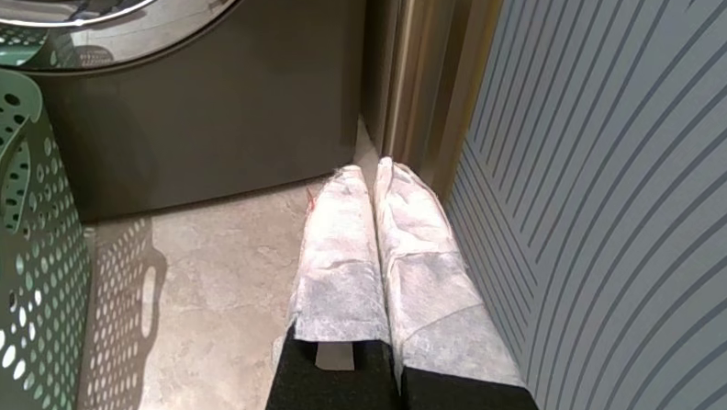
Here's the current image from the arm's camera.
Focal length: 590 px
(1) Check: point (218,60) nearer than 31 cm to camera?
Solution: no
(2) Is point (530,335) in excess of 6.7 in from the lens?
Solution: yes
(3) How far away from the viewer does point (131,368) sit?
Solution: Close to 73.8 cm.
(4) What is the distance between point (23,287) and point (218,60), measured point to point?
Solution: 33.8 cm or so.
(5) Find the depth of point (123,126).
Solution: Around 73.5 cm.
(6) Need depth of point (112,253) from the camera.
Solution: Close to 84.2 cm.
